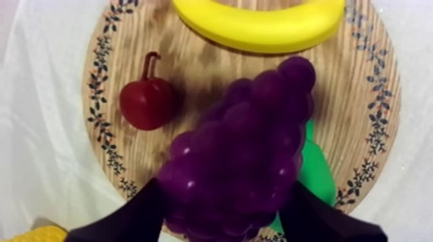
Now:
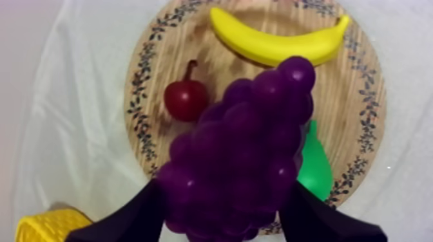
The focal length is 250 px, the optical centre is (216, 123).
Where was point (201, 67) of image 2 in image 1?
[165, 60]
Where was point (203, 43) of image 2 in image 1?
[166, 29]
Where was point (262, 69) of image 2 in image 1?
[241, 57]
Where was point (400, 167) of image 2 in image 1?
[416, 166]
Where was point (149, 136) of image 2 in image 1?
[114, 146]
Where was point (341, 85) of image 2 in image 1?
[344, 71]
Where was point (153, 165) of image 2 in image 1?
[123, 179]
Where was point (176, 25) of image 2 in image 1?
[132, 11]
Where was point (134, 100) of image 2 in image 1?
[94, 105]
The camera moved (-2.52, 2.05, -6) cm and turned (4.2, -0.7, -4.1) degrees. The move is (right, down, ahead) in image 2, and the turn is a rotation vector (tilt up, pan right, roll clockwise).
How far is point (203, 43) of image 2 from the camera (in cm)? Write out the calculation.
Match in image 1: (166, 29)
Lens distortion: too large to triangulate
Estimated depth ≈ 29.7 cm
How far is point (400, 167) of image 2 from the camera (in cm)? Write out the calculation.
Match in image 1: (416, 166)
Lens distortion: too large to triangulate
Estimated depth ≈ 25.4 cm
